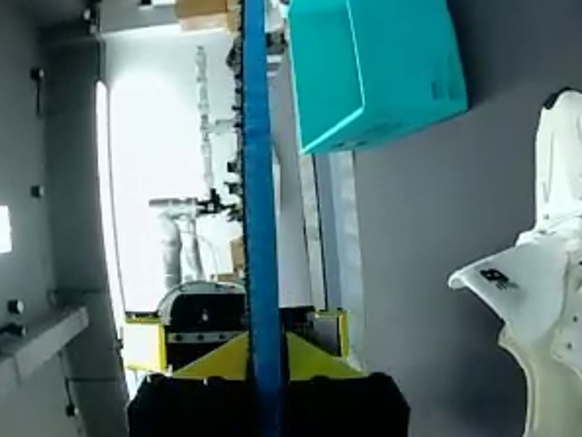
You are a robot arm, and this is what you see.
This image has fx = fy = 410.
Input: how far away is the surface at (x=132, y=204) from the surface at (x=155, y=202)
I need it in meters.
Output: About 3.080 m apart.
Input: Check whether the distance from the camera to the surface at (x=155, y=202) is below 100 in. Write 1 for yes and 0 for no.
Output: 1
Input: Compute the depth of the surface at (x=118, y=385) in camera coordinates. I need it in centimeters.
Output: 455.1 cm.
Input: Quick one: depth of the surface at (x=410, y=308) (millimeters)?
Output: 685 mm.
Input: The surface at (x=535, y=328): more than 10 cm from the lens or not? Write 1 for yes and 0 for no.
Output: 1
